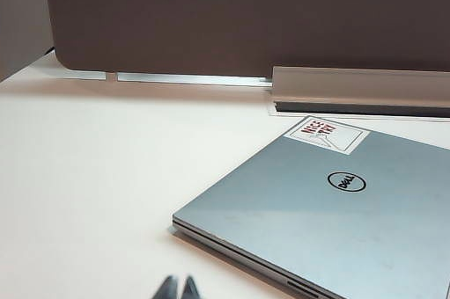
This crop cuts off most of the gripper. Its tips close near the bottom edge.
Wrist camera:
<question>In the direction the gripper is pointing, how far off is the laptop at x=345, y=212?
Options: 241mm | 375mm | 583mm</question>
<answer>241mm</answer>
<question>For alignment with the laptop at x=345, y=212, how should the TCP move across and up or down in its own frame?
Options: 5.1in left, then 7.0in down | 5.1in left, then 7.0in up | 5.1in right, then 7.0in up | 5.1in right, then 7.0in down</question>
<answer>5.1in right, then 7.0in down</answer>
